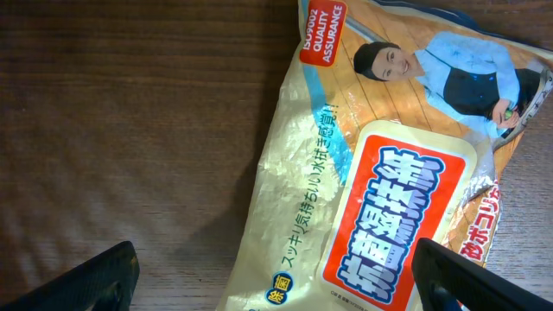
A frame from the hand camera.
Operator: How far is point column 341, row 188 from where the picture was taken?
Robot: Approximately 14.1 cm
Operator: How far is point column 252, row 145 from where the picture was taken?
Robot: Approximately 16.8 cm
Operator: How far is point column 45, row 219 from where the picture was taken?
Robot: Approximately 18.9 cm
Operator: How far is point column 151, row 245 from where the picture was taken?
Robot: Approximately 19.2 cm
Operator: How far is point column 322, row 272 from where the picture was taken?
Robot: Approximately 15.0 cm
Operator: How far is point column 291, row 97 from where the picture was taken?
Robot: Approximately 13.5 cm
